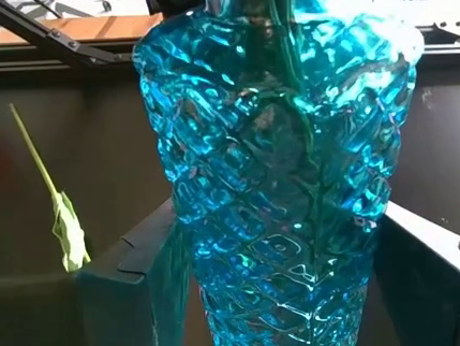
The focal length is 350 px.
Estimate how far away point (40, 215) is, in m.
0.311
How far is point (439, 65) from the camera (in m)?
0.427
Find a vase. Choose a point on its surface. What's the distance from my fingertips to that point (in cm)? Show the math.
Where the fingertips would meet: at (294, 212), depth: about 10.9 cm
Vase: at (277, 70), depth: about 6.1 cm
Ahead = object depth - fingertip depth = 6.1 - 10.9 = -4.8 cm
Right of the fingertips: about -0.8 cm
Down from the fingertips: about -3.3 cm
Distance = sqrt(ahead^2 + right^2 + down^2) = sqrt((-4.8)^2 + (-0.8)^2 + (-3.3)^2) = 5.9 cm
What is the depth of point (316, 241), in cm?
7.6
